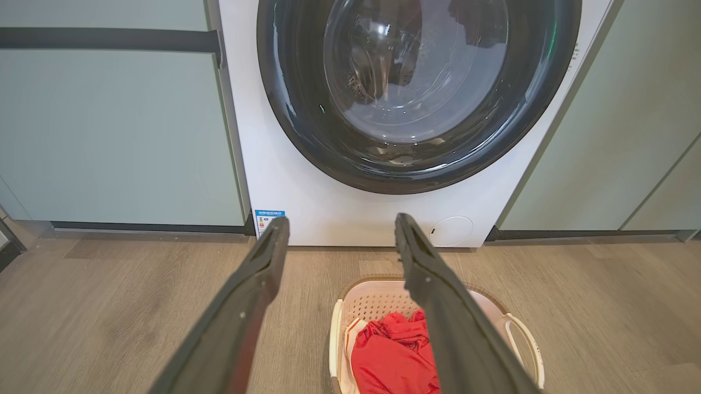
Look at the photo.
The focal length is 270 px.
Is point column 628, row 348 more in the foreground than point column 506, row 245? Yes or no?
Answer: Yes
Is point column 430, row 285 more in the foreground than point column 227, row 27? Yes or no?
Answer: Yes
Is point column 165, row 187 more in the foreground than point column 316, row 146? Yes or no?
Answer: No
